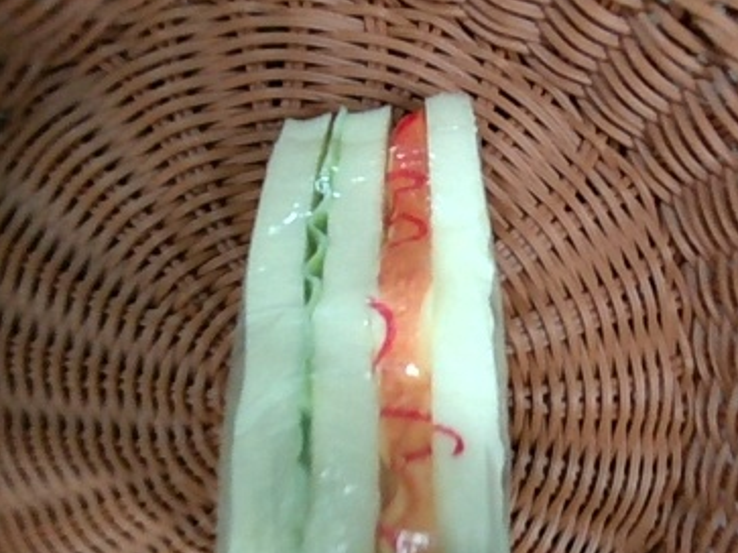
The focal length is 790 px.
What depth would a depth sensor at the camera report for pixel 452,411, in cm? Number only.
14.2

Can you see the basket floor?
yes

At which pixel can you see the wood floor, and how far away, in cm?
can't see any wood floor

